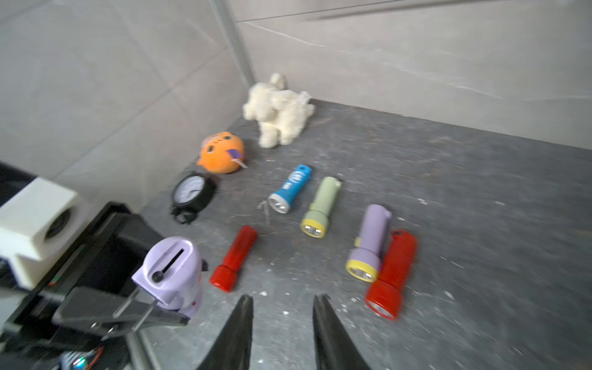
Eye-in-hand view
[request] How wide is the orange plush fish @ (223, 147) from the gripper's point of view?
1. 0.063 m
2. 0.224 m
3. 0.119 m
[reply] 3.
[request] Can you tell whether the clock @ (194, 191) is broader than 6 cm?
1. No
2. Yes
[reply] 2.
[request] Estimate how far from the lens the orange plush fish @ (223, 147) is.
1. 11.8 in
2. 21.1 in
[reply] 2.
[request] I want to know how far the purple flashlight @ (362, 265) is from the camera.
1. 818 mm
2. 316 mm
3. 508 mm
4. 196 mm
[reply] 2.
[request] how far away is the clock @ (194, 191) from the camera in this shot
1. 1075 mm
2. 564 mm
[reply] 2.
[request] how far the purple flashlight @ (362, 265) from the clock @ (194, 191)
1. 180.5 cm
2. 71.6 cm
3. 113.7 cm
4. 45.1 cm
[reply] 4.
